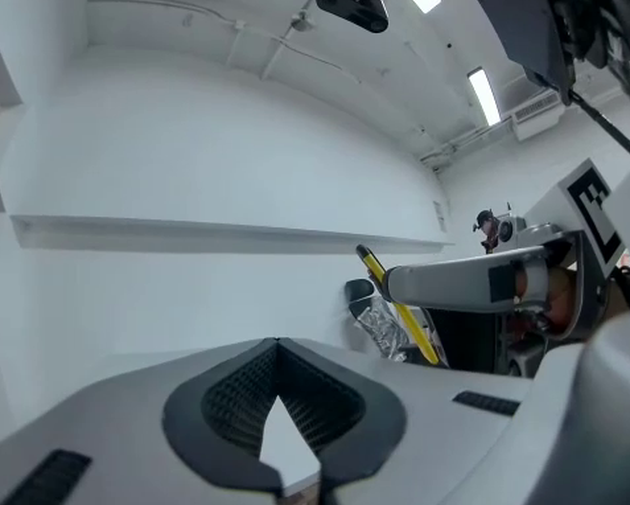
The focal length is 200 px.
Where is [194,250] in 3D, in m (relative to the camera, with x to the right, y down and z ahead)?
(-0.755, -0.006, 1.110)

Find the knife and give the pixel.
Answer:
[414,327]

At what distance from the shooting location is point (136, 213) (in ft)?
2.624

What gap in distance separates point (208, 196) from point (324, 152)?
3.979ft

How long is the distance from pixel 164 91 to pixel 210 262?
138.7 centimetres

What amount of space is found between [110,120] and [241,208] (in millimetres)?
1119

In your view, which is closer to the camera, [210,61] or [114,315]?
[114,315]

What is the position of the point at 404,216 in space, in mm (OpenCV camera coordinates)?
(1124, -437, 2423)

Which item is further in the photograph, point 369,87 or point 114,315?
point 369,87

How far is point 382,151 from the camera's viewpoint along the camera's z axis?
99.72 inches

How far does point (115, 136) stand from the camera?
0.737 m

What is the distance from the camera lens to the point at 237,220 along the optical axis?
1160 millimetres

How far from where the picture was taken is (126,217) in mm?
761

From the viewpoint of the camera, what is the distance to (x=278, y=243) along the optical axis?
1482mm

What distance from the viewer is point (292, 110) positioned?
1.691 meters

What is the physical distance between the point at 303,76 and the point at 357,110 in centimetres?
87.3

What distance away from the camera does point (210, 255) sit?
3.826ft

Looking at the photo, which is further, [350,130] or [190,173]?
[350,130]
